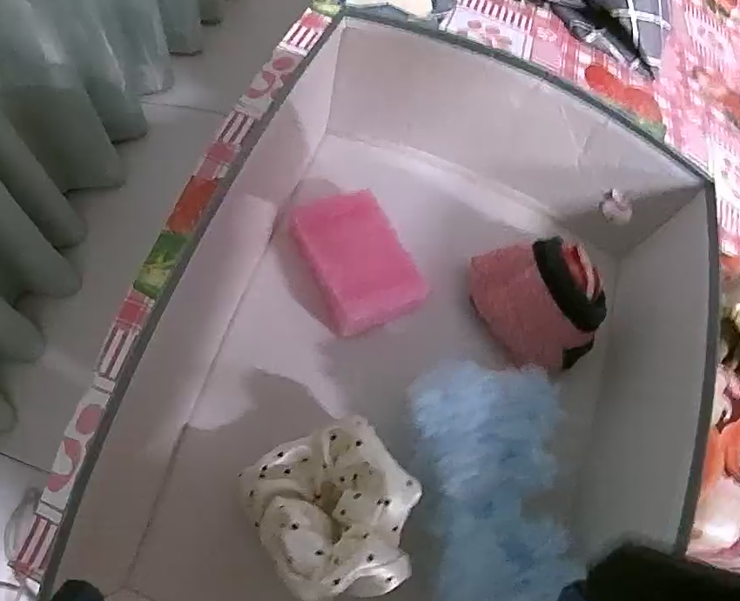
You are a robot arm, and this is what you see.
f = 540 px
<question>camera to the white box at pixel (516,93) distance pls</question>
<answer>252 millimetres</answer>
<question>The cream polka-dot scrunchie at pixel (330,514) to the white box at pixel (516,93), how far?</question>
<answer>221 millimetres</answer>
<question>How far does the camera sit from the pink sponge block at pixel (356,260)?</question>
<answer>273 millimetres</answer>
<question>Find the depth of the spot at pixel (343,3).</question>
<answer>382 millimetres</answer>
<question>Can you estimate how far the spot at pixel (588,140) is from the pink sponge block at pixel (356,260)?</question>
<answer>139 millimetres</answer>
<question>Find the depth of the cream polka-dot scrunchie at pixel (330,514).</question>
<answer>215 millimetres</answer>
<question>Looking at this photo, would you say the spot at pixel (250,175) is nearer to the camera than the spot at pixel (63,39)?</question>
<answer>Yes</answer>
